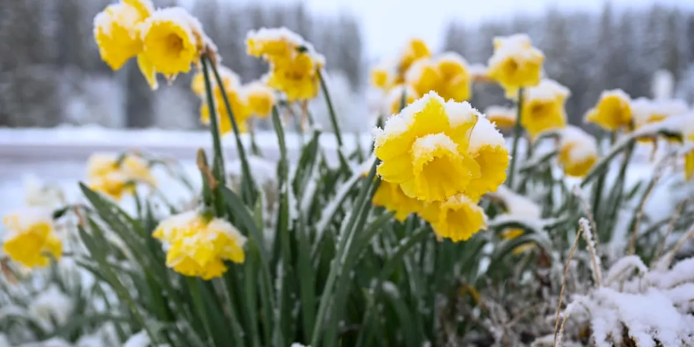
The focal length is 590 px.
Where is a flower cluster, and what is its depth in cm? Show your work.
Pixel: (440, 164)
Edge pixels: (415, 101), (468, 237)
Apparent span = √((468 - 415)² + (237 - 101)²) = 146 px
Physical span ≈ 9.0 cm
Depth = focal length · physical span / apparent span = 590 · 9.0 / 146 = 36.4 cm
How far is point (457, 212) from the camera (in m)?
0.488
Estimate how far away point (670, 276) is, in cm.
52.8
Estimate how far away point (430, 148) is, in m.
0.345
